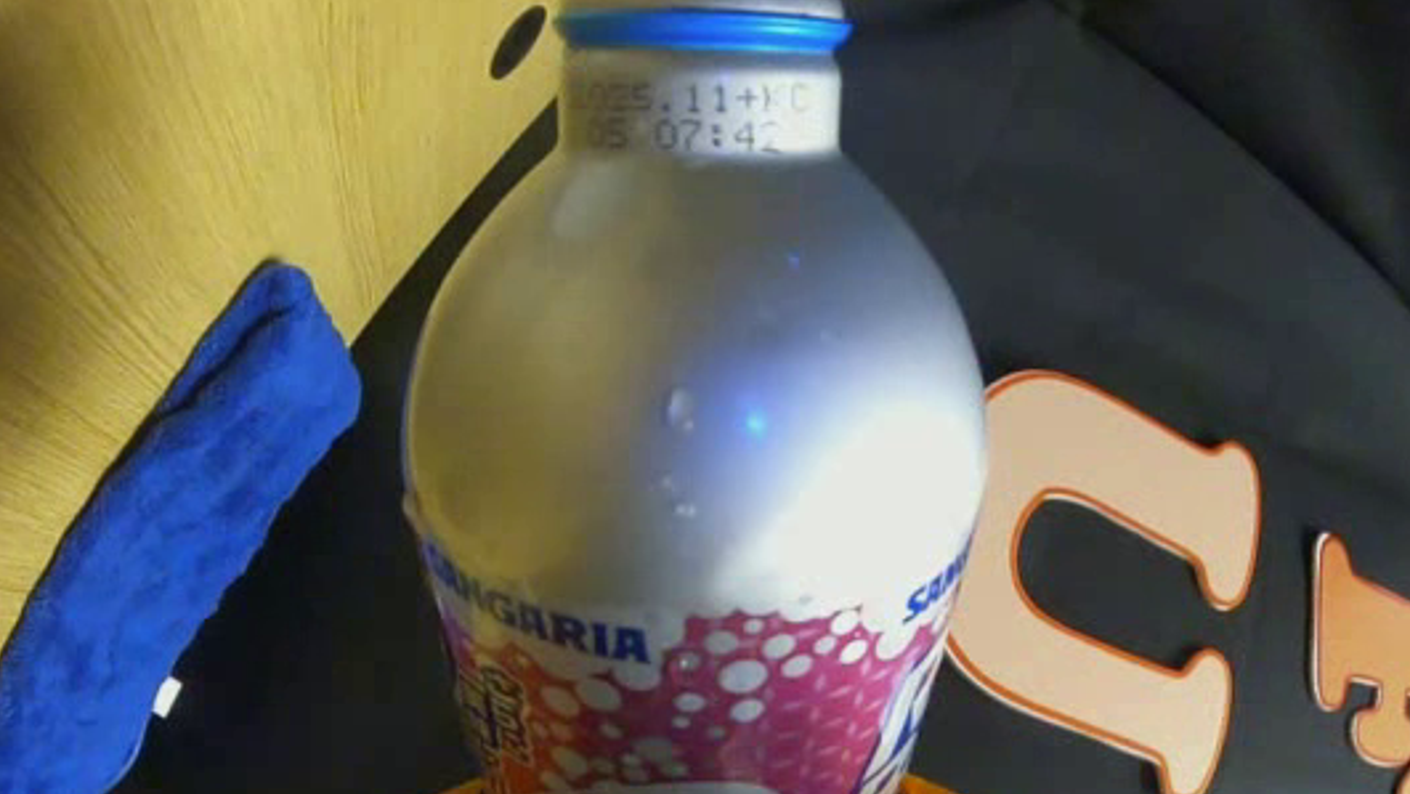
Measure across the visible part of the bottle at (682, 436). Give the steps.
Actual size: about 5.9 cm
Edges: (413, 372), (979, 507)
Size in the image = sqrt((979 - 413)^2 + (507 - 372)^2) = 582 px
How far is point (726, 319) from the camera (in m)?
0.07
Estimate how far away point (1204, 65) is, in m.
0.65
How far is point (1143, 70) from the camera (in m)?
0.69
